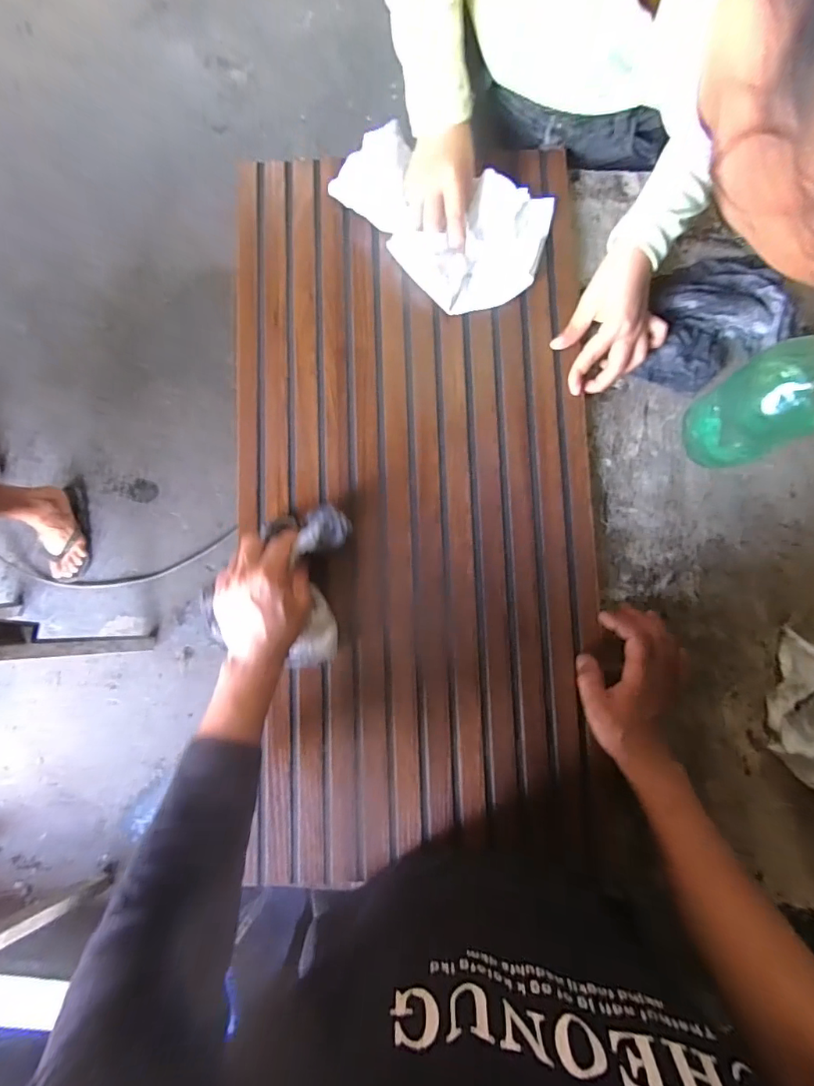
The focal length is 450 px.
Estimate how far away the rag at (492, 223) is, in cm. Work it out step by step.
Opposite edges: (332, 179), (535, 277)
Physical size ≈ 24.3 cm
Size in pixels = sqrt((535 - 332)^2 + (277 - 179)^2) = 225 px
Depth = focal length * physical size / size in pixels = 450 * 24.3 / 225 = 48.6 cm
